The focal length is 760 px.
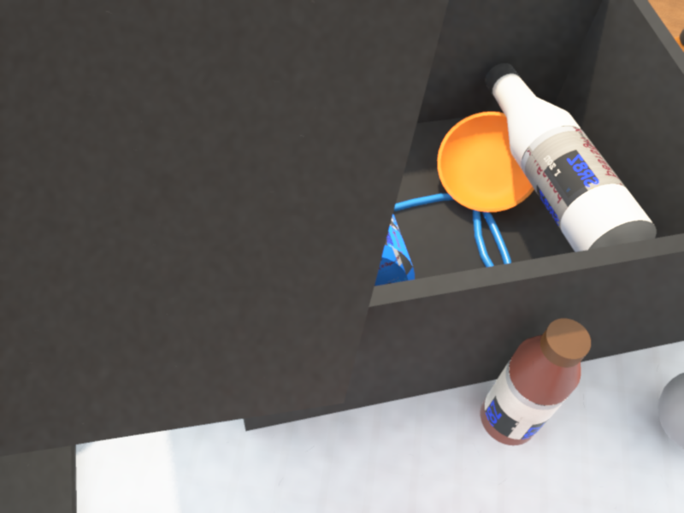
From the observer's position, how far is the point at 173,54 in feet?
0.71

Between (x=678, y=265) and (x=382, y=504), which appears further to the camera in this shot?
(x=382, y=504)

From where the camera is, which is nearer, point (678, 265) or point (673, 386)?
point (678, 265)

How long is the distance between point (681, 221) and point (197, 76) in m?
0.54

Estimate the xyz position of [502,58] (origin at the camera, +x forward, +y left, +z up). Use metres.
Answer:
(0.736, -0.155, 0.191)

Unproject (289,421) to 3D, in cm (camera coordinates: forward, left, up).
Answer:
(59.8, 4.1, -13.0)

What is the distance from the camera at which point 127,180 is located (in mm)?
256

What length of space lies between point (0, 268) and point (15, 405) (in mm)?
125

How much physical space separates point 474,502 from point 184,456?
223 millimetres

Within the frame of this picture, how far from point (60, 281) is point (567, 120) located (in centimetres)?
47.9

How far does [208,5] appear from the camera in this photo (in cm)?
20.4

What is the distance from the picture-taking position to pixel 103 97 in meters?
0.22

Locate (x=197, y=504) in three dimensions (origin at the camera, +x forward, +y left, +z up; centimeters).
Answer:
(55.7, 10.6, -18.1)

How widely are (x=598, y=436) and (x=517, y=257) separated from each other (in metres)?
0.17

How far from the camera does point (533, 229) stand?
72.4cm

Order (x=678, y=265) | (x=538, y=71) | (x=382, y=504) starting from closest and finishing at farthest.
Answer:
1. (x=678, y=265)
2. (x=382, y=504)
3. (x=538, y=71)

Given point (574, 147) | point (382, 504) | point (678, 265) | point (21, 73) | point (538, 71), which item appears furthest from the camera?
point (538, 71)

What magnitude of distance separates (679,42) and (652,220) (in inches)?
6.78

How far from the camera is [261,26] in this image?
0.21m

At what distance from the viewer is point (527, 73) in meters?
0.76

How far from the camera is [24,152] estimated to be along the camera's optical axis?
0.773 feet

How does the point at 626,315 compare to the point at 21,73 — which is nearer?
the point at 21,73

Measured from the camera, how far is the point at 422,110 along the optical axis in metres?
0.77
